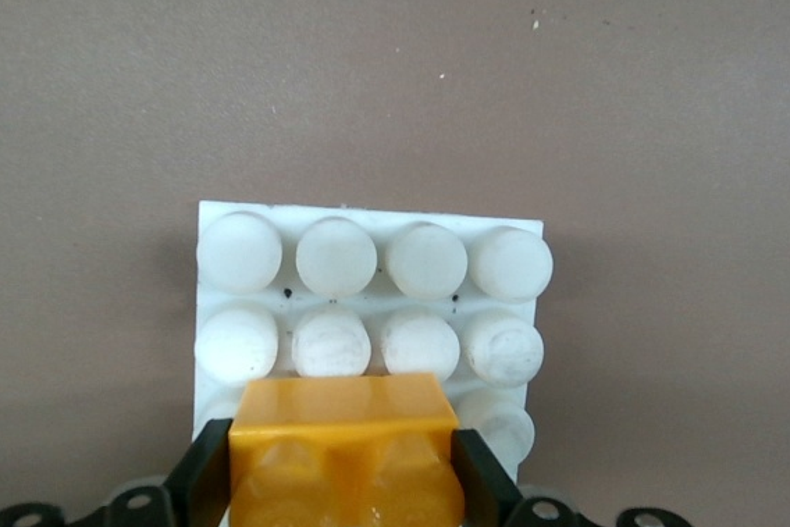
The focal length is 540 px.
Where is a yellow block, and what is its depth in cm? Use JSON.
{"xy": [330, 452], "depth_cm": 14.3}
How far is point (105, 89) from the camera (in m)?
0.18
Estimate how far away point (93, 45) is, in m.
0.18
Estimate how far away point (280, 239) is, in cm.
18.3
